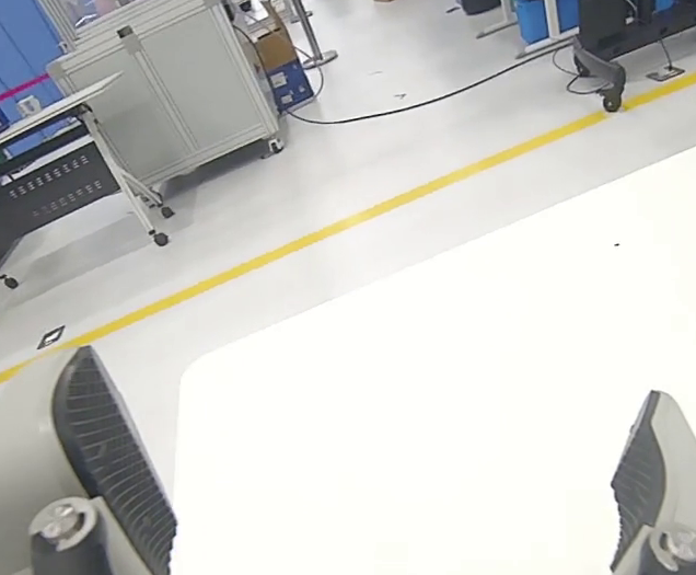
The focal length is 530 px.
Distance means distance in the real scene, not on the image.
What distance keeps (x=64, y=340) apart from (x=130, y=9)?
169.4cm

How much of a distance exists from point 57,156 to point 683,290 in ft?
9.78

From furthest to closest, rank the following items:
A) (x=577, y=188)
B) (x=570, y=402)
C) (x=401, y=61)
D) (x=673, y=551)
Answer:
(x=401, y=61) > (x=577, y=188) > (x=570, y=402) > (x=673, y=551)

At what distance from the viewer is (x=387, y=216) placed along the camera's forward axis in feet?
6.94

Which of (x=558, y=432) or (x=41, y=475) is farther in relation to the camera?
(x=558, y=432)

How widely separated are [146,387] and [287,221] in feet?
3.15

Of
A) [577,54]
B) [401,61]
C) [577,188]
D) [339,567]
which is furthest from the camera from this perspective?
[401,61]

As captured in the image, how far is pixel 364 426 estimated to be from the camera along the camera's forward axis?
0.38m

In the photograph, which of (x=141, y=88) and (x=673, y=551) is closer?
(x=673, y=551)

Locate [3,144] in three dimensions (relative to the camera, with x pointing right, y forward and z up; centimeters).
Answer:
(-157.9, 257.3, 65.2)

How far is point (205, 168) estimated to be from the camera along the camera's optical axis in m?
3.41

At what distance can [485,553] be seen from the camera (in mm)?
275

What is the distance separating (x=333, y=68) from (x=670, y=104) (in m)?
2.62

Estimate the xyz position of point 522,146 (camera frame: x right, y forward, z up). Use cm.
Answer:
(71.1, 217.2, 57.2)

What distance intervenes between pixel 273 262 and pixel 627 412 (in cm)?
191.2

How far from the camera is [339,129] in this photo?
3.06m

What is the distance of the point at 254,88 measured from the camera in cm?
303.6

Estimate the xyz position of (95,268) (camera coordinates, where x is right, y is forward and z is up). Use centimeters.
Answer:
(-128.0, 277.4, 9.0)

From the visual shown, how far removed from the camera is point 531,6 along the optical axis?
2.96 meters

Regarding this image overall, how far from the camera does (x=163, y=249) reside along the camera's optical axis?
2.66 metres

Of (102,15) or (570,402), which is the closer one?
(570,402)

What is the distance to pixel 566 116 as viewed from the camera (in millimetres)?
2239
